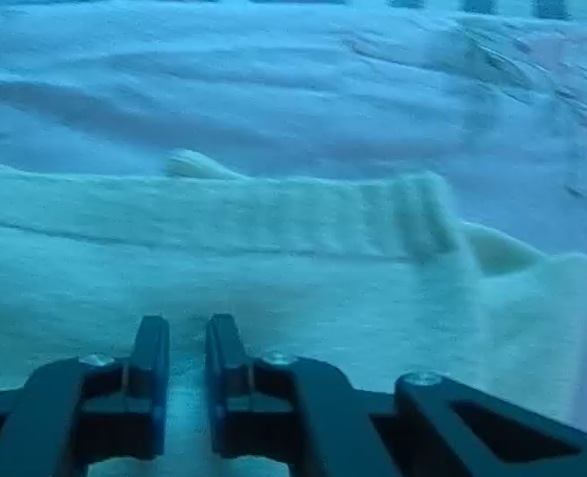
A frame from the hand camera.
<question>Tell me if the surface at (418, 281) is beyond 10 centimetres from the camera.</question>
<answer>Yes.</answer>
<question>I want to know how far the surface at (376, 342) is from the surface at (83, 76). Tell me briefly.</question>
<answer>Just about 20.3 centimetres.</answer>
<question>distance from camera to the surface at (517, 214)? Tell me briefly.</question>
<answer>About 21.3 centimetres.</answer>
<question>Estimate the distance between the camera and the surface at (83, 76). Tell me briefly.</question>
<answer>The camera is 29.5 centimetres from the surface at (83, 76).</answer>
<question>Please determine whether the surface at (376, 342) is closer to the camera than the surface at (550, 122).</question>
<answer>Yes.</answer>
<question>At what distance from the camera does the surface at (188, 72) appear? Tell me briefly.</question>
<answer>Its depth is about 28.6 centimetres.</answer>
